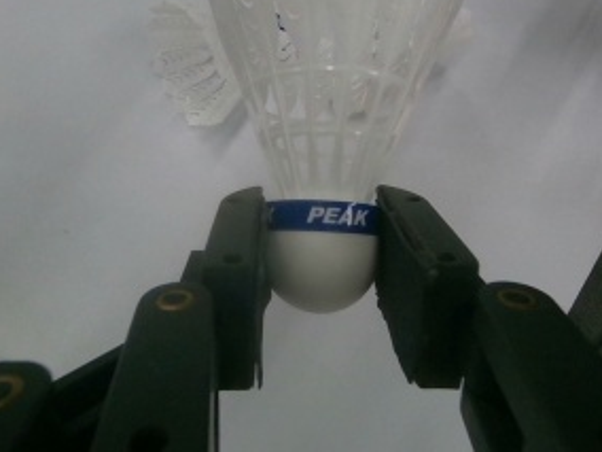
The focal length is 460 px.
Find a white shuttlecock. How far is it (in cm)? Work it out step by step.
Pixel: (191, 66)
Edges: (166, 3), (214, 123)
Size in pixels = sqrt((214 - 166)^2 + (123 - 3)^2) = 129 px
Actual size ≈ 7.3 cm
Distance from the camera = focal length * actual size / size in pixels = 460 * 7.3 / 129 = 26.0 cm
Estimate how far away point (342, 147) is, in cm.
8.0
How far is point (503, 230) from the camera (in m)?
0.28
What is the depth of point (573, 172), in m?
0.29
